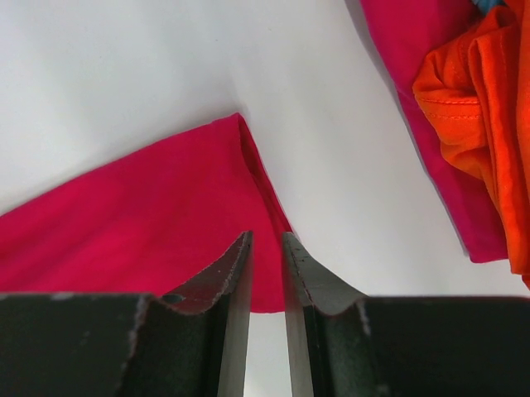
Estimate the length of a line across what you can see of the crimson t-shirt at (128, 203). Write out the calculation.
True span ≈ 20.8 cm
Opposite edges: (39, 196), (285, 216)
Span in pixels = √((285 − 39)² + (216 − 196)²) = 247 px
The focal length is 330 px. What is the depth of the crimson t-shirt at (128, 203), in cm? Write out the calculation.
Distance = focal length × true span / span in pixels = 330 × 20.8 / 247 = 27.8 cm
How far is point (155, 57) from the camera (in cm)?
23.1
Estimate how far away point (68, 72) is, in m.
0.242
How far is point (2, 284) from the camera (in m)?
0.293
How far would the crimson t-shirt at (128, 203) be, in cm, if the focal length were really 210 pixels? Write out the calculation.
Distance = focal length × true span / span in pixels = 210 × 20.8 / 247 = 17.7 cm
